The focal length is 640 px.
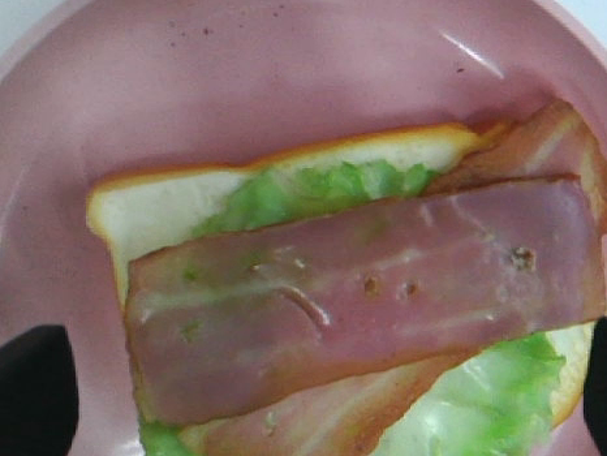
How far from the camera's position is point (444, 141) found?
17.0 centimetres

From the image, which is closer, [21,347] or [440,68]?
[21,347]

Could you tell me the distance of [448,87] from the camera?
18.7 centimetres

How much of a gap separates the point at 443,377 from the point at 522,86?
86mm

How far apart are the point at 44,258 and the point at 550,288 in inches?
5.28

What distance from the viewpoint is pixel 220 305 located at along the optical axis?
6.16 inches

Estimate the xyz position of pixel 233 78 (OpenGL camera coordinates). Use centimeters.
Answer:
(-1.9, 4.1, -17.4)

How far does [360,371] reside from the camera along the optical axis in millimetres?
167

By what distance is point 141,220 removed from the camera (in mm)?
157

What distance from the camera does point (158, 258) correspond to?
6.17 inches

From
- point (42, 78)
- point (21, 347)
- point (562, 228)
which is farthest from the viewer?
point (562, 228)

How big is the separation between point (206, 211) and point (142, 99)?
0.118 ft

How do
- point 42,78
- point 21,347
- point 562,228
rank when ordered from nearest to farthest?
1. point 21,347
2. point 42,78
3. point 562,228

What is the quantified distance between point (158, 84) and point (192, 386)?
0.077m

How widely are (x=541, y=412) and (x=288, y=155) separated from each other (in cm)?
10.3

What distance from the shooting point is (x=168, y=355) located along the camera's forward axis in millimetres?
156

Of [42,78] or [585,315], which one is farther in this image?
[585,315]

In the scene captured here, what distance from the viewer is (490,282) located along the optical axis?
0.169 metres

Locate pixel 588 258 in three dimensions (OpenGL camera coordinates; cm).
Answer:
(7.8, -0.8, -17.5)

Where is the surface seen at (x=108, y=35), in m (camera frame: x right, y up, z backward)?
(-0.046, 0.046, -0.154)

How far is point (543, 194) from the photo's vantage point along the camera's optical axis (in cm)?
17.2
